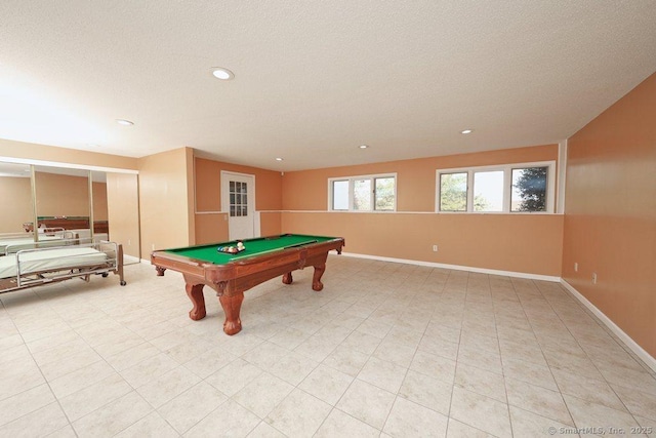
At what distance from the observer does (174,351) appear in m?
2.01

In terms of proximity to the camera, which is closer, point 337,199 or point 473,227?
point 473,227

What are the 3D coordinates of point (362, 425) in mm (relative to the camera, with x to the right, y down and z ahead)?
(196, 1177, 1348)

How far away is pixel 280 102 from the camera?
2.46 m

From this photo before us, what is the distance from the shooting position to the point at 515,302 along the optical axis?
3090mm

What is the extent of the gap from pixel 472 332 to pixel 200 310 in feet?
9.30

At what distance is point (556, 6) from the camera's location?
1285mm

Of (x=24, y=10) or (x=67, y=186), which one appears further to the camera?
(x=67, y=186)

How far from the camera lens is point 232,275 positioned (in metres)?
2.00

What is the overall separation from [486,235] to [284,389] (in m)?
4.42

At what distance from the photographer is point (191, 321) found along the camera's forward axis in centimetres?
254

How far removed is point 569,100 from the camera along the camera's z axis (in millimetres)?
2402

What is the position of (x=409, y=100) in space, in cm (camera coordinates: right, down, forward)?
(83, -122, 242)

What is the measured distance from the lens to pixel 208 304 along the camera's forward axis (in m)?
2.99

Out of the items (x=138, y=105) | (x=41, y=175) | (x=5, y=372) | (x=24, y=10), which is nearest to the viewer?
(x=24, y=10)

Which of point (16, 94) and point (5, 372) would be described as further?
point (16, 94)

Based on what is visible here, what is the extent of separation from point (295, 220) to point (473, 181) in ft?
14.9

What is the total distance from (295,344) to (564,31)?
297cm

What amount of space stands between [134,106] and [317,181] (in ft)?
14.5

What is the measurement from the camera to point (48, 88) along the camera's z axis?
84.7 inches

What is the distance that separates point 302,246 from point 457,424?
2.10 metres

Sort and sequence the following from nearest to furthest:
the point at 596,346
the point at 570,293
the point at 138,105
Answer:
1. the point at 596,346
2. the point at 138,105
3. the point at 570,293

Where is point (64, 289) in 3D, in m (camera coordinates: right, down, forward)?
(-3.92, 1.05, 3.51)
